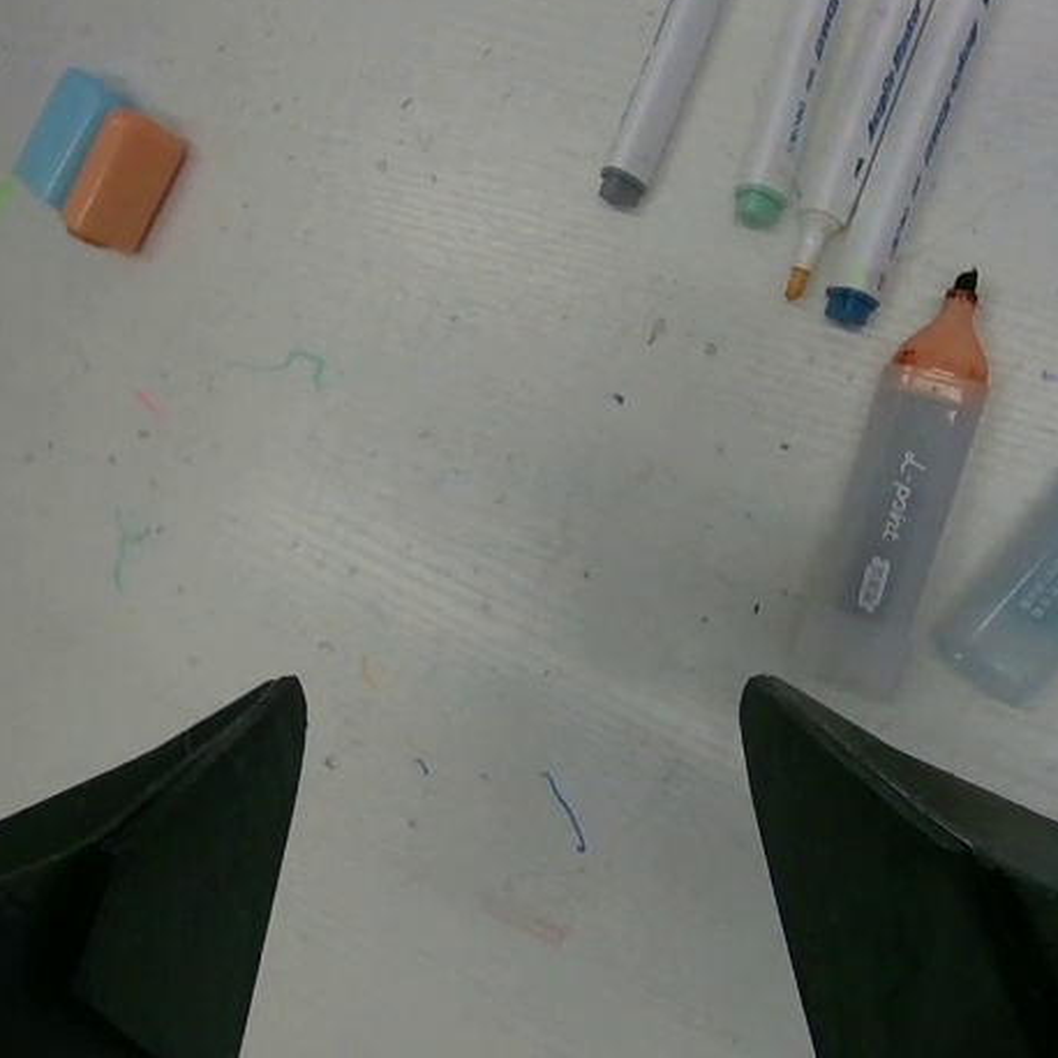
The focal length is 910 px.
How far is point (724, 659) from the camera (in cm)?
23.9
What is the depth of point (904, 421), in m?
0.211
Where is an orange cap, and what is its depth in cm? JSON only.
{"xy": [123, 176], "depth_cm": 27.5}
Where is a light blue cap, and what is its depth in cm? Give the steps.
Position in the image: (65, 135)
Endpoints: (26, 187), (108, 78)
Size in the image = sqrt((108 - 26)^2 + (187 - 78)^2) = 136 px
Physical size: about 4.3 cm
Distance = focal length * physical size / size in the image = 910 * 4.3 / 136 = 28.8 cm
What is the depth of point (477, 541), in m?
0.260
